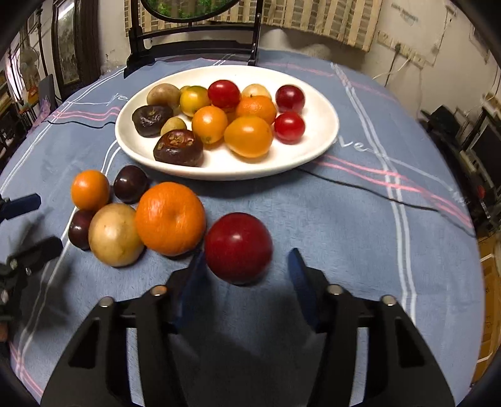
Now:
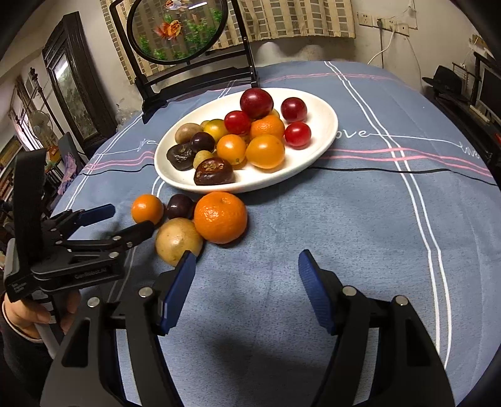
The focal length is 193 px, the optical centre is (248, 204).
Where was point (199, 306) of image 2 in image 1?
hidden
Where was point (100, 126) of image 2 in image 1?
[84, 73]
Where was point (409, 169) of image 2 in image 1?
[400, 199]
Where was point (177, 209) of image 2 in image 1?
[126, 184]
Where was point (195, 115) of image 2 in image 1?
[178, 78]
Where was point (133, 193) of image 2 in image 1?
[88, 151]
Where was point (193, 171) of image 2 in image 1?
[156, 140]
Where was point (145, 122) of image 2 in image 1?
[125, 76]
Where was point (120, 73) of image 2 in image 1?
[119, 23]
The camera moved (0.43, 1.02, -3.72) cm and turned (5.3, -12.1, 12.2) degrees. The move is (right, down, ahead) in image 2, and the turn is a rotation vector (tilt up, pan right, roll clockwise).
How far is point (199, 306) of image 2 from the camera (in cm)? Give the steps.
Same point in image 1: hidden, so can't triangulate
Depth by eye ≈ 13.7 cm
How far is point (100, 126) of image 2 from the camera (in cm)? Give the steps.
Same point in image 1: (84, 73)
Lens distortion: too large to triangulate
Depth by eye ≈ 113.2 cm
